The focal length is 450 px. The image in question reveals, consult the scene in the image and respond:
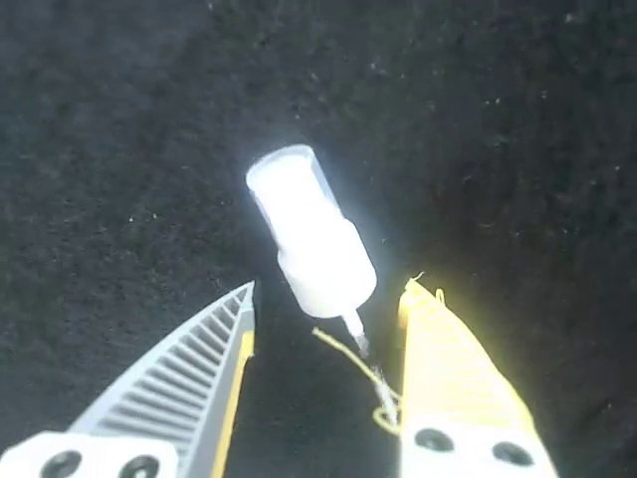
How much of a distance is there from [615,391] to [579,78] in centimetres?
11.9

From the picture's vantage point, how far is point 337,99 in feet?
0.350

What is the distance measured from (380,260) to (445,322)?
0.028 metres

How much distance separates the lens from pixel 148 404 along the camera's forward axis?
86mm

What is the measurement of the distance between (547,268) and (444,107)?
0.062 metres

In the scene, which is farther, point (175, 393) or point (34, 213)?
point (34, 213)

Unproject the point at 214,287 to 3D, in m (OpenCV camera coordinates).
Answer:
(-0.028, 0.016, 0.136)

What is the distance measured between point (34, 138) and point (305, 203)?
0.221ft

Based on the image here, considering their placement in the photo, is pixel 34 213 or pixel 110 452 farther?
pixel 34 213

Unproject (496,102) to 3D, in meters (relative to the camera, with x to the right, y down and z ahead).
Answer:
(0.045, -0.031, 0.109)

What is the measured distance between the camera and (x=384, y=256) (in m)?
0.132

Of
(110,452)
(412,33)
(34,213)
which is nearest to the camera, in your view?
(110,452)

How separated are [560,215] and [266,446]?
135 millimetres

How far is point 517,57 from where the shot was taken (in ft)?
0.339

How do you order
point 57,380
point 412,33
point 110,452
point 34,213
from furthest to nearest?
point 57,380
point 34,213
point 412,33
point 110,452

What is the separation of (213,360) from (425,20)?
0.286ft

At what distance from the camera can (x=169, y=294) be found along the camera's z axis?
137 mm

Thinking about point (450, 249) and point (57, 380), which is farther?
point (57, 380)

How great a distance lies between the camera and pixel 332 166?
116 mm

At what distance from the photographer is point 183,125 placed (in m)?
0.109

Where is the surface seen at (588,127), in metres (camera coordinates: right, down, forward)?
(0.070, -0.026, 0.113)

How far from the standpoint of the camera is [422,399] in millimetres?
87

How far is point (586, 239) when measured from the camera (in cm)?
13.0
